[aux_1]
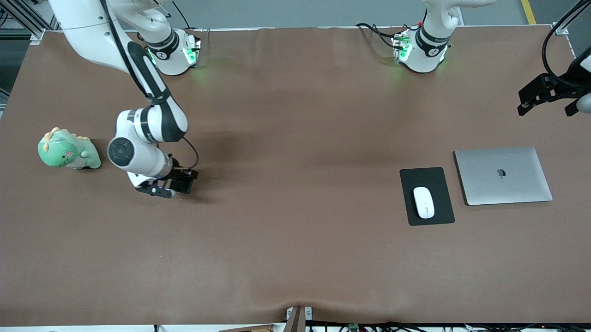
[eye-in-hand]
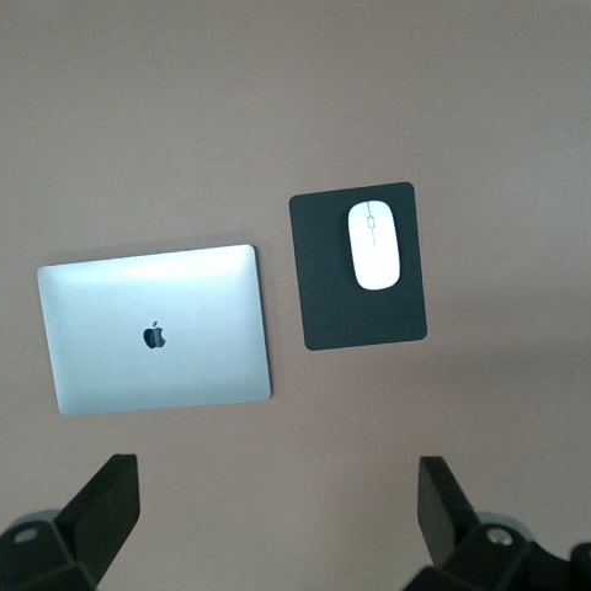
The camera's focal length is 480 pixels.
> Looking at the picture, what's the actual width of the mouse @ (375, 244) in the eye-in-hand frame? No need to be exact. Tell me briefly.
Close to 2 in.
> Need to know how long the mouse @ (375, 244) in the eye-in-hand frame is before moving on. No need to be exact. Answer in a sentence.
It measures roughly 5 in.
